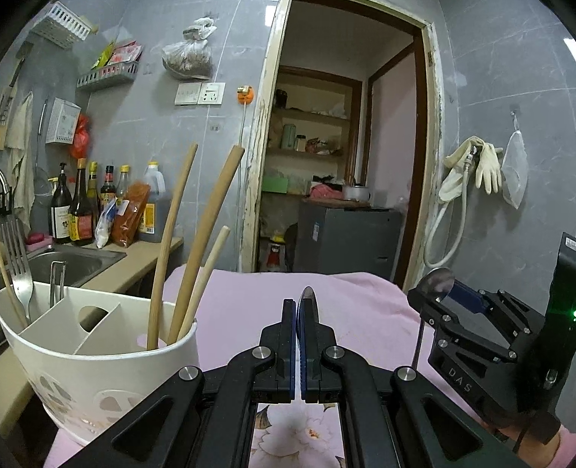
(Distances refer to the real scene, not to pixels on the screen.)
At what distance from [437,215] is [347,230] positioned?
0.501 meters

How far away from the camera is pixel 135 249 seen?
0.563m

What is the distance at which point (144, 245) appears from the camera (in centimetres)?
60.2

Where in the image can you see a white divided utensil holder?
(103,378)

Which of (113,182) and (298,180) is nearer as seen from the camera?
(113,182)

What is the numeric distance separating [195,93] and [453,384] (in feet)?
2.939

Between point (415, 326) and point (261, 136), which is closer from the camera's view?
point (415, 326)

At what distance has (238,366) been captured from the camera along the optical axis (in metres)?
0.069

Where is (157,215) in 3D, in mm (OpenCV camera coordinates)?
(-399, -60, 632)

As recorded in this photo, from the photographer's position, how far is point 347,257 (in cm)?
122.4

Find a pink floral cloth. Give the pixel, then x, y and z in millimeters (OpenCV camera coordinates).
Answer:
(255, 290), at (-60, 103, 413)

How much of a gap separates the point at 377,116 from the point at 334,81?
0.574 metres

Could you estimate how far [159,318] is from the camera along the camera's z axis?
0.124m

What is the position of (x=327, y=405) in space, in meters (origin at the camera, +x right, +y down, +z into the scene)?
(0.039, 0.171, 0.185)

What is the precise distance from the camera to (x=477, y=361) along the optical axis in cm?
8.8

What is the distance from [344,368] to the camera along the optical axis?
6.8 centimetres

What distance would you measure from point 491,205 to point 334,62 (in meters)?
1.925

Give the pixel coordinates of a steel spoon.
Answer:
[307,294]

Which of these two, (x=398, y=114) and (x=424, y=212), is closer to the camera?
(x=424, y=212)

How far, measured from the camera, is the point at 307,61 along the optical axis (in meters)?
1.729

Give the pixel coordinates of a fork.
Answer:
[18,264]

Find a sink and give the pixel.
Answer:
[80, 264]
